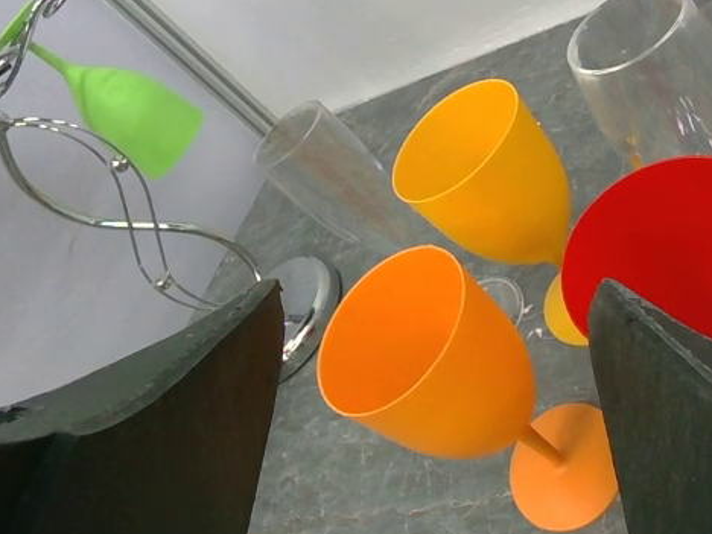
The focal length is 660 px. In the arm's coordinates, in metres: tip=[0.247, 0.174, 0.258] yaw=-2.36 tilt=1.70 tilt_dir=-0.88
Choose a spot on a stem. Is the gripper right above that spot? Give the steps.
Stem: pixel (542, 443)
Spot straight below the gripper: below the picture
Gap right in the picture: about -0.085 m
Gap up in the picture: about 0.085 m
Picture right, in the arm's axes = (cos(yaw), sin(yaw)) = (cos(-2.36), sin(-2.36)) = (-0.710, -0.704)
Picture up, in the arm's axes = (-sin(yaw), cos(yaw)) = (0.704, -0.710)
Move = gap right * picture right + gap up * picture up = -0.085 * (-0.710, -0.704) + 0.085 * (0.704, -0.710) = (0.120, -0.001) m
New position = tip + move = (0.247, 0.174) + (0.120, -0.001) = (0.367, 0.173) m
Distance to move = sqrt(0.120^2 + (-0.001)^2) = 0.120 m
Lined up (within 0.02 m)? 0.120 >= 0.02, so no
